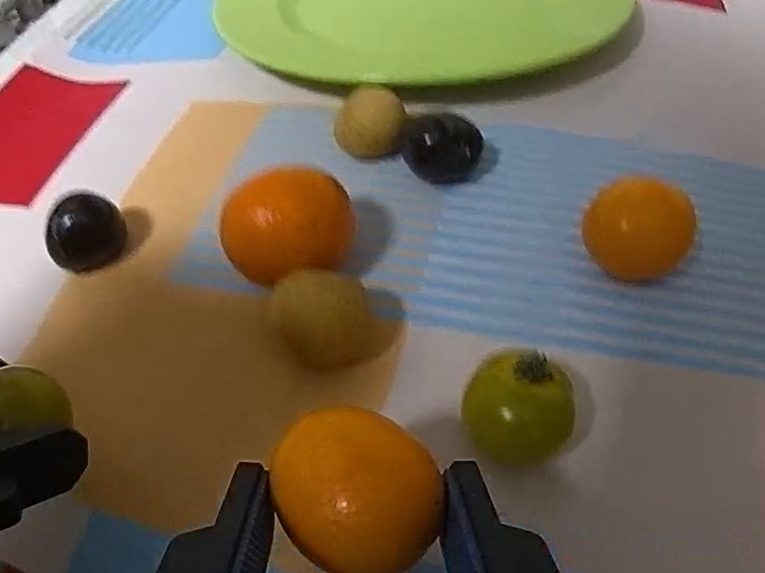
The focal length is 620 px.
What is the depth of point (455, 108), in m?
0.24
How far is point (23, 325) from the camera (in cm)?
20.3
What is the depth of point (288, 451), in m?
0.11
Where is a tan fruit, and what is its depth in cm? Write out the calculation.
Location: (321, 313)
Edges: (307, 269), (336, 367)
Apparent size = √((336 − 307)² + (367 − 269)²) = 102 px
Real size ≈ 2.7 cm
Depth = focal length × real size ÷ apparent size = 620 × 2.7 ÷ 102 = 16.4 cm
